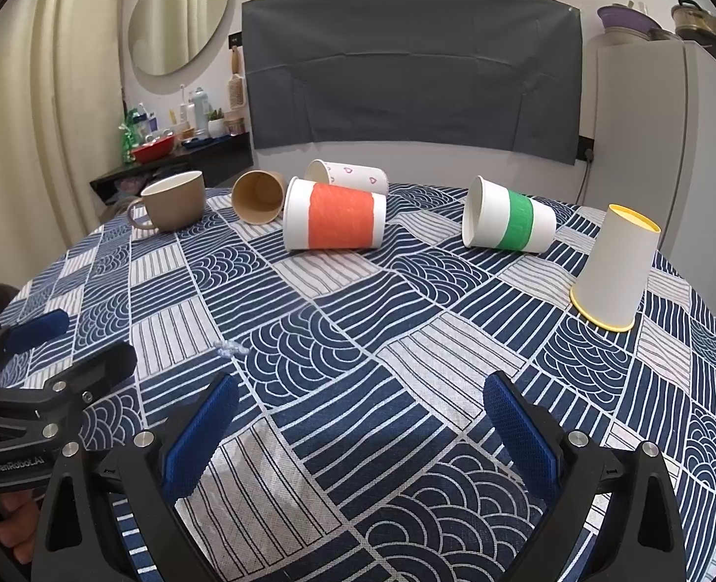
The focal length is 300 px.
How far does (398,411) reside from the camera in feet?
0.502

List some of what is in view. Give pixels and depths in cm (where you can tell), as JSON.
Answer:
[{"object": "green-banded cup", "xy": [508, 220], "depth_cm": 25.6}, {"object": "tan mug", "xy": [173, 202], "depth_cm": 34.1}, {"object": "small clear scrap", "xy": [230, 348]}, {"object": "orange-banded cup", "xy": [336, 215], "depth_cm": 26.1}, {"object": "heart-print white cup", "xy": [354, 174], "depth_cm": 34.4}, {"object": "brown paper cup", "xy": [257, 202], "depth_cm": 38.5}]

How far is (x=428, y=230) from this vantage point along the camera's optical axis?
1.101 feet

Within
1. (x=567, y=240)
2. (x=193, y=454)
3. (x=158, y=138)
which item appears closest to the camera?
(x=193, y=454)

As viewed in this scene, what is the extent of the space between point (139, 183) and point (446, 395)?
3.762 ft

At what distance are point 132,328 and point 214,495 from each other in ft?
0.568

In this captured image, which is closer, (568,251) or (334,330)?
(334,330)

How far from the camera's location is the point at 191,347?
0.636ft

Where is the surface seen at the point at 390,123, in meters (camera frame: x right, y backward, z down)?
(0.104, -0.857, -0.535)

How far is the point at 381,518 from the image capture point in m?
0.105

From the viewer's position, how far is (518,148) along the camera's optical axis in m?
0.811

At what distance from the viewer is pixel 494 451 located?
12.8cm

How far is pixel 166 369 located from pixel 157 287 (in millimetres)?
124

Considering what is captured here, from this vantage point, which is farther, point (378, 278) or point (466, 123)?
point (466, 123)

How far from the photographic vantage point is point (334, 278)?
10.19 inches

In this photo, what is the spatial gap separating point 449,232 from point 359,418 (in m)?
0.244

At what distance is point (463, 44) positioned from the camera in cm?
65.3

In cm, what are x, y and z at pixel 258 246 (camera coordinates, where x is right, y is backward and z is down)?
(-10.9, -31.8, -4.9)
